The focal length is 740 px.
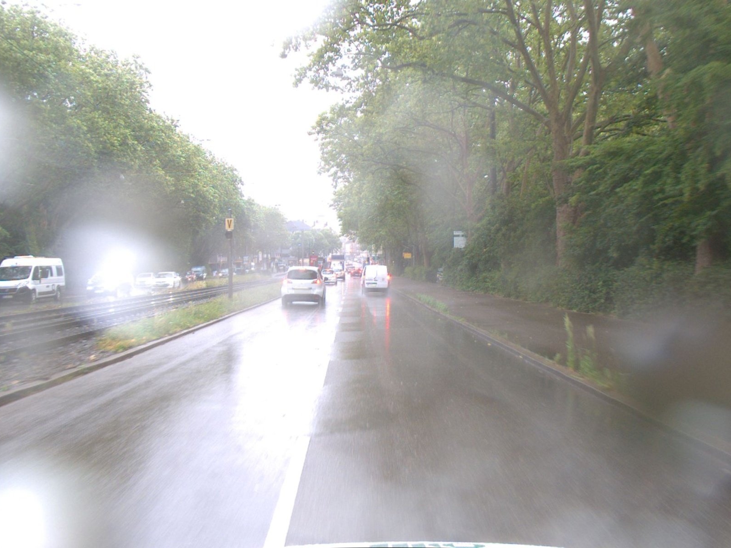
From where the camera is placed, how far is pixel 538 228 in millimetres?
30973

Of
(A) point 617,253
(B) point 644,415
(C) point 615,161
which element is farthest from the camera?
(A) point 617,253

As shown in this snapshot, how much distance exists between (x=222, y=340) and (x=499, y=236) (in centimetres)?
2080

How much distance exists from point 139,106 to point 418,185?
2464 cm

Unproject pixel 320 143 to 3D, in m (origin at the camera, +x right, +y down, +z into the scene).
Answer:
(-3.27, -9.18, 54.36)

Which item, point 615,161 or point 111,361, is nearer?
point 111,361

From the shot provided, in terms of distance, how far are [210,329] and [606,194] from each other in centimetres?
1090

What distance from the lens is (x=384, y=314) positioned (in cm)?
4471

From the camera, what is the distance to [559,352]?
39.0ft

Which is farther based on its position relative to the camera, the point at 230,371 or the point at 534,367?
the point at 230,371

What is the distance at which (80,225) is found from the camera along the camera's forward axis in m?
71.2

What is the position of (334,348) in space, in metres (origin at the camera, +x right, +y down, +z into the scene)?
(-0.59, 1.35, 14.02)

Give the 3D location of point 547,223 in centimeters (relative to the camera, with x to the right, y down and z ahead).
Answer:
(755, -202, 3037)

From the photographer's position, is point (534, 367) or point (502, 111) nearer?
point (534, 367)

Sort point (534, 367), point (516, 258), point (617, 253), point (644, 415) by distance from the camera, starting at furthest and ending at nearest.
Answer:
1. point (516, 258)
2. point (617, 253)
3. point (534, 367)
4. point (644, 415)

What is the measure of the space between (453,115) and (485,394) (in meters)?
39.0

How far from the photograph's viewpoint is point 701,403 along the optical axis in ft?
26.4

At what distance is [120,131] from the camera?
54572 millimetres

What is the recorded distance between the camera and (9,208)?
57053 millimetres

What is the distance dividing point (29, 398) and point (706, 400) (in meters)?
7.76

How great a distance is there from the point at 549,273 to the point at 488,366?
17078 millimetres

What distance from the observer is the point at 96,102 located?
5365cm

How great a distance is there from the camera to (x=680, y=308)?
17.1 m
